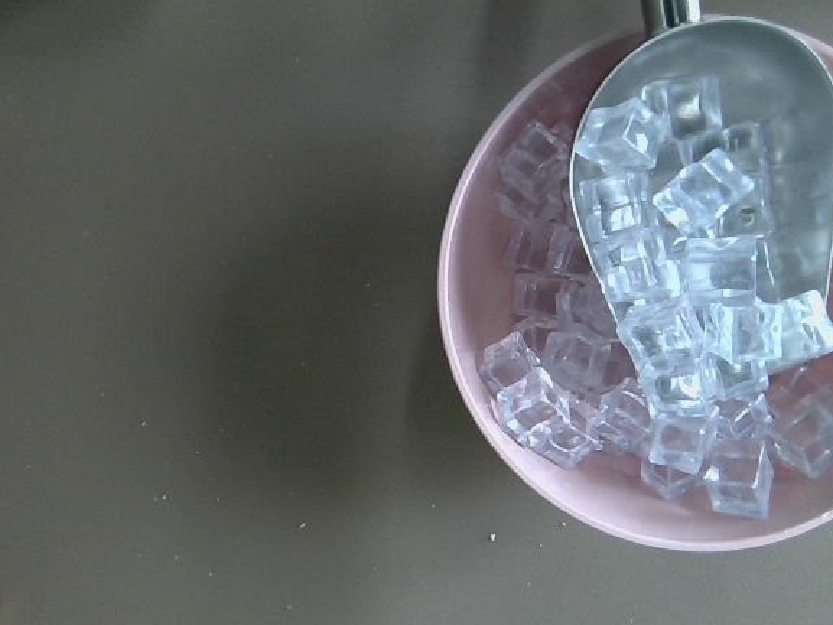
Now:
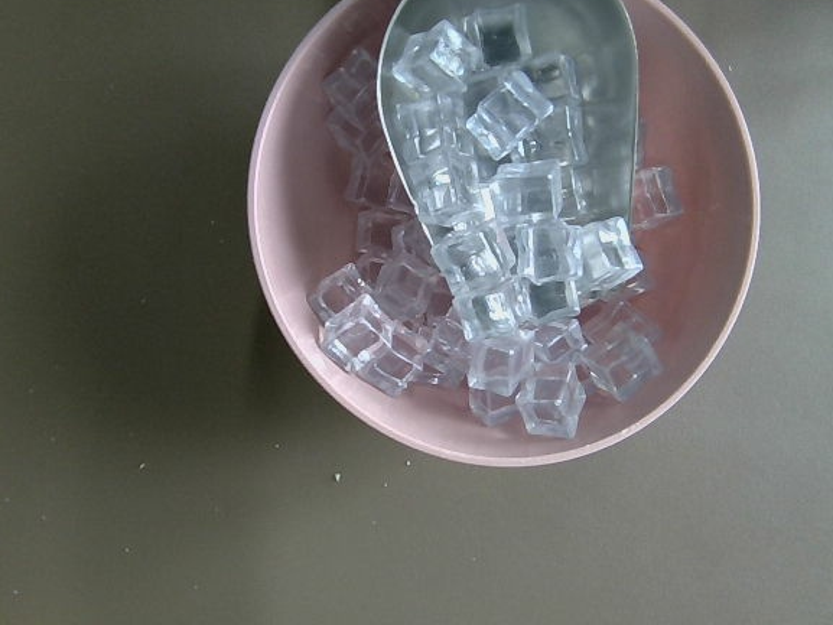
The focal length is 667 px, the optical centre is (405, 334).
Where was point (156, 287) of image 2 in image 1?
[314, 350]
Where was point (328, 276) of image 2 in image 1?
[493, 343]
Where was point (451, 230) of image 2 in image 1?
[631, 304]
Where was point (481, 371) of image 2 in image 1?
[660, 445]
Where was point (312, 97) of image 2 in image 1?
[487, 172]
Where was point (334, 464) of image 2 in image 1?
[489, 523]
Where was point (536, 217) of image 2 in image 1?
[728, 293]
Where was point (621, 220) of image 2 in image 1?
[817, 294]
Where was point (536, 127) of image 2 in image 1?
[732, 204]
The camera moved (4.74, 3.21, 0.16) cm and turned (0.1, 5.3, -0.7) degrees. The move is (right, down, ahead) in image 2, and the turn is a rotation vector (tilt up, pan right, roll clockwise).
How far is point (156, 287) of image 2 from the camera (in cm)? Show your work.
Match in image 1: (314, 350)
Lens distortion: small
Corrected for the turn = (314, 350) rotated by (-0.1, -5.3, 0.7) degrees = (250, 350)
Shift in x = 250 - 156 = 94 px
Pixels from centre = 250 - 405 = -155 px
Depth = (focal length × move right - pixels from centre × move ahead) / shift = (667 × 4.74 - (-155) × 0.16) / 94 = (3161.58 - (-24.8)) / 94 = 3186.38 / 94 = 33.9 cm
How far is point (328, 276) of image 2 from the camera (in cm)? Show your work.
Match in image 1: (493, 343)
Lens distortion: small
Corrected for the turn = (493, 343) rotated by (-0.1, -5.3, 0.7) degrees = (431, 345)
Shift in x = 431 - 328 = 103 px
Pixels from centre = 431 - 405 = 26 px
Depth = (focal length × move right - pixels from centre × move ahead) / shift = (667 × 4.74 - 26 × 0.16) / 103 = (3161.58 - 4.16) / 103 = 3157.42 / 103 = 30.7 cm
